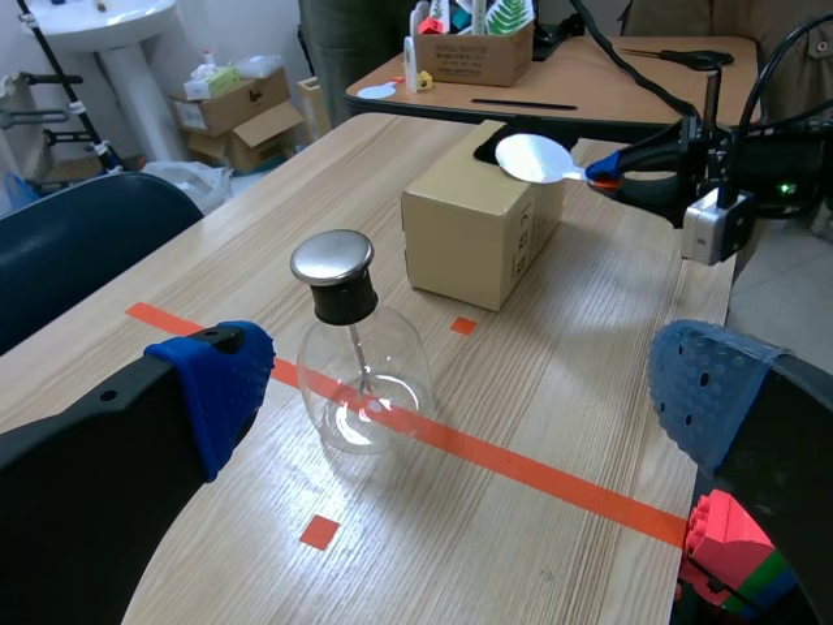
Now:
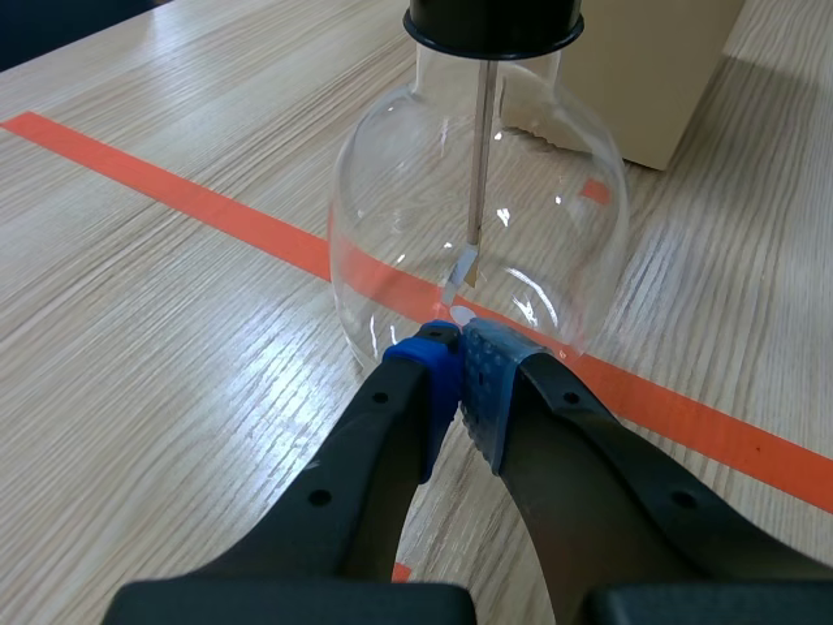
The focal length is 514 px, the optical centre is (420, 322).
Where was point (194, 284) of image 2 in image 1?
hidden
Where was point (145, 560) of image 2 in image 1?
[226, 527]
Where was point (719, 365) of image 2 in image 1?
[500, 422]
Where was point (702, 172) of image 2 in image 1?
[522, 309]
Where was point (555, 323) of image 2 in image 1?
[418, 407]
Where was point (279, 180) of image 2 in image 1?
[282, 335]
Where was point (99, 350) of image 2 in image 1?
hidden
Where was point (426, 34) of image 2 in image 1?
[321, 317]
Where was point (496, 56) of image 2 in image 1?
[343, 324]
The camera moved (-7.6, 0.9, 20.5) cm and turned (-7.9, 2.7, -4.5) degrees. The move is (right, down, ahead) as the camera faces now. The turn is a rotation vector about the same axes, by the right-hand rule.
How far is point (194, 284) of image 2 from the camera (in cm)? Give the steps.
Match in image 1: hidden, so can't triangulate
Depth ≈ 21.9 cm
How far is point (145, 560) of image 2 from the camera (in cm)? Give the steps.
Match in image 1: (226, 527)
Lens distortion: small
Corrected for the turn = (226, 527) rotated by (7.9, -2.7, 4.5) degrees = (194, 436)
Shift in y = 436 - 560 = -124 px
Pixels from centre = 436 - 322 = 114 px
Depth = (focal length * move down - pixels from centre * move ahead) / shift = (514 * 0.9 - 114 * 20.5) / (-124) = (462.6 - 2337) / (-124) = -1874.4 / (-124) = 15.1 cm
